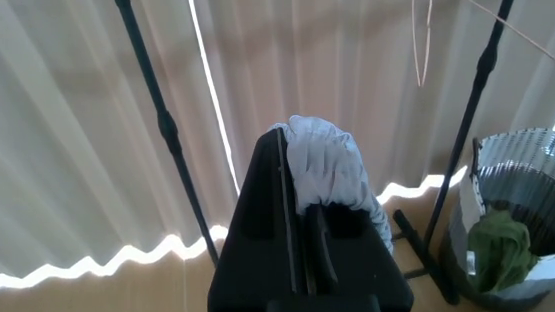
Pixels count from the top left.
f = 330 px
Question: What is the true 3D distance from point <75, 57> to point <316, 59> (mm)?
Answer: The actual distance between point <75, 57> and point <316, 59> is close to 633 millimeters.

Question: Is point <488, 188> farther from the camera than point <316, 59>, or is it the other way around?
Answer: For point <488, 188> versus point <316, 59>, the deeper object is point <488, 188>.

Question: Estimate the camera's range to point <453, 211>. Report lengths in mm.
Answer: Point <453, 211> has a depth from the camera of 1092 millimeters.

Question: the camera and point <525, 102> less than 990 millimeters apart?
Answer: no

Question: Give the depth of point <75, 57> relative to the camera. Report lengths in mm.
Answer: Point <75, 57> appears at a camera distance of 772 millimeters.

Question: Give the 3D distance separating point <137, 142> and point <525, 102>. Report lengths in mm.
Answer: The Euclidean distance from point <137, 142> to point <525, 102> measures 1420 millimeters.

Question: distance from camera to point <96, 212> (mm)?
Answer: In camera coordinates, point <96, 212> has a depth of 1128 millimeters.

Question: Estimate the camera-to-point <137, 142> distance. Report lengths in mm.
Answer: Point <137, 142> is at a depth of 959 millimeters.

